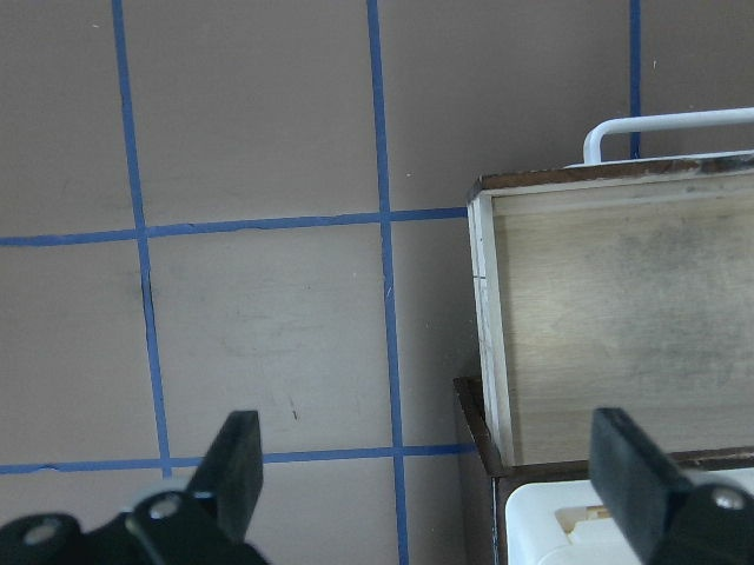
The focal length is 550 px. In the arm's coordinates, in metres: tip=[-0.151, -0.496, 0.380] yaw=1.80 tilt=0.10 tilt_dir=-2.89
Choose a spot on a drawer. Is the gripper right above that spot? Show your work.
Drawer: pixel (613, 319)
Spot straight below the gripper: (408, 280)
Offset right in the picture ≈ 0.153 m
Offset up in the picture ≈ -0.019 m
Picture right, in the arm's axes = (cos(yaw), sin(yaw)) = (cos(1.80), sin(1.80)) = (-0.227, 0.974)
Picture up, in the arm's axes = (-sin(yaw), cos(yaw)) = (-0.974, -0.227)
Move = offset right · picture right + offset up · picture up = 0.153 · (-0.227, 0.974) + (-0.019) · (-0.974, -0.227) = (-0.016, 0.153) m
New position = tip + move = (-0.151, -0.496) + (-0.016, 0.153) = (-0.167, -0.343) m
Distance to move = √((-0.016)² + 0.153²) = 0.154 m
Lined up (within 0.02 m)? 0.154 ≥ 0.02, so no
